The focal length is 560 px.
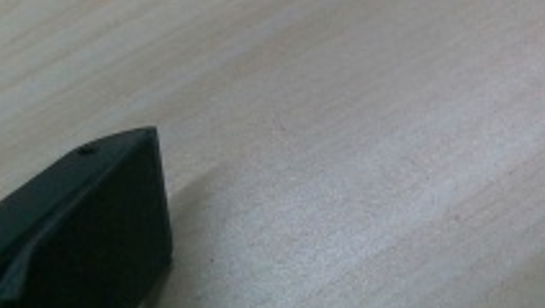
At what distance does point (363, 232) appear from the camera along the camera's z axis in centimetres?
10.1

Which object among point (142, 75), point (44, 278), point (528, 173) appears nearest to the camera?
point (44, 278)

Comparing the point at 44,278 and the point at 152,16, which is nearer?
the point at 44,278

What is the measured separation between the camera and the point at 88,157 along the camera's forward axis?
0.263ft

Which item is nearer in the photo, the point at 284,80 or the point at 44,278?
the point at 44,278

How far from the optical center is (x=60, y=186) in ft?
0.243

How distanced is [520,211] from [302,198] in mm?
41

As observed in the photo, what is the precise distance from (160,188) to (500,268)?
5.8cm

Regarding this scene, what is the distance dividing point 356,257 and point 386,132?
2.5 cm

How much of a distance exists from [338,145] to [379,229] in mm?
18

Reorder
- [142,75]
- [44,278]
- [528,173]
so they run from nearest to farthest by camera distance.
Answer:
[44,278]
[528,173]
[142,75]

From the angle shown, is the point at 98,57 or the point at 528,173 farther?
the point at 98,57

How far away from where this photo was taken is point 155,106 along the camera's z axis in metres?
0.119

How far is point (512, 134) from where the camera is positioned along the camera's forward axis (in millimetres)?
103

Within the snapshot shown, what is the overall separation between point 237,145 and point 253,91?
1.2 centimetres

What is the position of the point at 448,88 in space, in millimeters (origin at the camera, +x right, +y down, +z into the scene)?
(36, -13, 109)

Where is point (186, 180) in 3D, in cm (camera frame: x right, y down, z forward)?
(-1.6, 0.5, 11.2)

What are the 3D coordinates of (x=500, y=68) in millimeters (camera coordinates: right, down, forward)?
(47, -18, 108)

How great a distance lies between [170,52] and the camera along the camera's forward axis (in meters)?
0.123

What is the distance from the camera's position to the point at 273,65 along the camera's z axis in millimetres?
118

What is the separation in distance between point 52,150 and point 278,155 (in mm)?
44

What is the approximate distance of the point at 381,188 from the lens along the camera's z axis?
104mm

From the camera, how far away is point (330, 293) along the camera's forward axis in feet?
0.323
